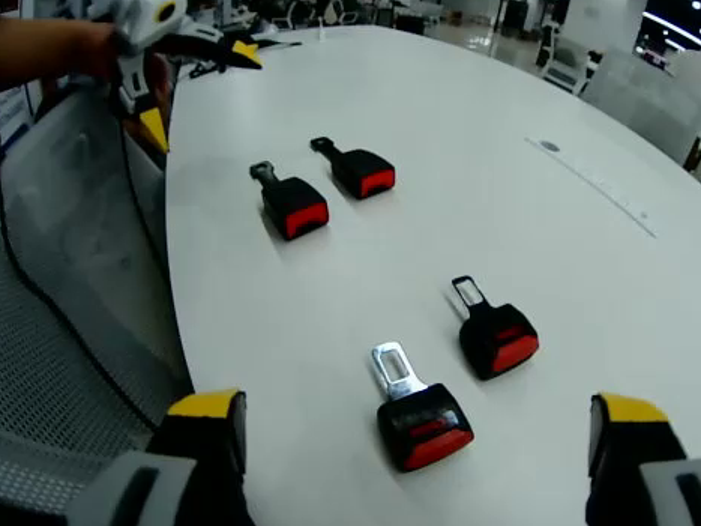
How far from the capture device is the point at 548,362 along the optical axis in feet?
0.695

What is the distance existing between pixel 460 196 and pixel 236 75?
772 mm

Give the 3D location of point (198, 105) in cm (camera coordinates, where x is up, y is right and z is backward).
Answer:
(34.6, -35.9, -60.0)

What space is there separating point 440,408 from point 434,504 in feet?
0.221

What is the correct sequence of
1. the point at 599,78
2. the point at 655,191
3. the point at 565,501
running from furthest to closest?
the point at 599,78
the point at 655,191
the point at 565,501

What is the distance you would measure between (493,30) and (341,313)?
5908 millimetres

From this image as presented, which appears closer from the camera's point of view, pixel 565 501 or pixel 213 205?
pixel 565 501

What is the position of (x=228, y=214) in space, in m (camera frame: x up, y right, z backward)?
(0.053, -0.138, -0.337)

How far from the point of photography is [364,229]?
12.45 inches

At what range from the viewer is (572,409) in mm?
182

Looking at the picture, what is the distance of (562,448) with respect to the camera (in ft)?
0.537

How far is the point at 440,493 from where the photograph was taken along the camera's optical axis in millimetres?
156

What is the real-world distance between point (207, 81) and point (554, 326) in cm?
98.1

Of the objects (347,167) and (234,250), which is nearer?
(234,250)

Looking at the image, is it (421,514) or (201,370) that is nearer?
(421,514)

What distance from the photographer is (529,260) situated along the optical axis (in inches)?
11.26

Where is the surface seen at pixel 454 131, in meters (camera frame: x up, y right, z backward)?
(0.222, 0.168, -0.479)

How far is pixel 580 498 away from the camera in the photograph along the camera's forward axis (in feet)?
0.438

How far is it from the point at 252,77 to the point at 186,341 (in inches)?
29.75

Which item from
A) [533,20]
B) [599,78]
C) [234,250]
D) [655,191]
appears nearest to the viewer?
[234,250]

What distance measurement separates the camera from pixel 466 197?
35.3cm

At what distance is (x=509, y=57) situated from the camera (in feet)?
11.557

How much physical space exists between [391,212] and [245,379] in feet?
0.719
